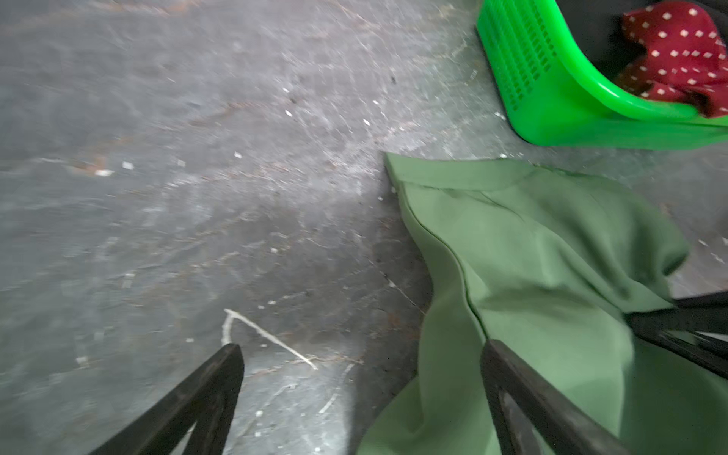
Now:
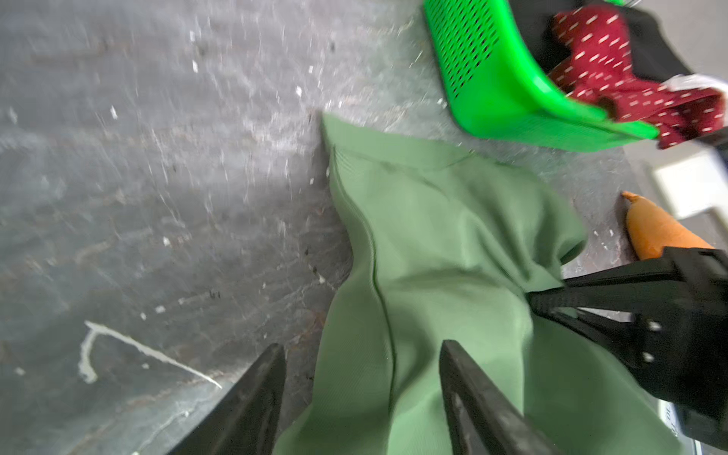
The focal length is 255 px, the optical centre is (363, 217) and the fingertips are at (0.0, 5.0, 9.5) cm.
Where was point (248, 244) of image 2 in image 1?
[332, 253]
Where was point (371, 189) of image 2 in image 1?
[442, 216]
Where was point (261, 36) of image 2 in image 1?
[335, 81]
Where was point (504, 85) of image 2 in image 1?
[568, 94]
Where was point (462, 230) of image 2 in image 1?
[540, 248]
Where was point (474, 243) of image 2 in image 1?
[555, 261]
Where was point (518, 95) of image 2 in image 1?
[585, 102]
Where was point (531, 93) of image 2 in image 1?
[599, 99]
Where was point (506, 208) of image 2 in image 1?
[588, 223]
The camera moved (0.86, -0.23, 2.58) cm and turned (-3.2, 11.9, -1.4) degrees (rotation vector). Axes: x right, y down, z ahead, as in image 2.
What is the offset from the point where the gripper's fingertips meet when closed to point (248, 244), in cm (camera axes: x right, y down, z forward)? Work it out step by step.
In image 1: (332, 253)
Lens distortion: small
With the camera's turn undone = (332, 253) rotated by (3.2, -11.9, 1.4) degrees = (276, 238)
Disparity in x = 276 - 248 = 28 px
Pixels from centre = 276 - 363 = -87 px
Depth = (focal length * move right - pixels from centre * move ahead) / disparity = (255 * 0.86 - (-87) * 2.58) / 28 = (219.3 - (-224.46)) / 28 = 443.76 / 28 = 15.8 cm
Right of the camera = (x - centre x) * depth / focal length = (248 - 363) * 15.8 / 255 = -7.1 cm
Down from the camera = (y - centre y) * depth / focal length = (244 - 217) * 15.8 / 255 = 1.7 cm
Offset = (right, down, depth) - fingertips = (-7.1, 1.7, 15.8) - (0.0, 5.0, 9.5) = (-7.1, -3.3, 6.3) cm
Between the fingers? no
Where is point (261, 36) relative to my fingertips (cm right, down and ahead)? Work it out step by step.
In image 1: (335, 81)
Lens distortion: small
With the camera's turn undone = (335, 81) rotated by (3.2, -11.9, 1.4) degrees = (281, 54)
Disparity in x = 281 - 261 = 20 px
Pixels from centre = 281 - 363 = -82 px
Depth = (focal length * move right - pixels from centre * move ahead) / disparity = (255 * 0.86 - (-82) * 2.58) / 20 = (219.3 - (-211.56)) / 20 = 430.86 / 20 = 21.5 cm
Right of the camera ≈ -8.6 cm
Down from the camera ≈ -14.2 cm
Offset = (right, down, depth) - fingertips = (-8.6, -14.2, 21.5) - (0.0, 5.0, 9.5) = (-8.6, -19.2, 12.0) cm
Between the fingers? no
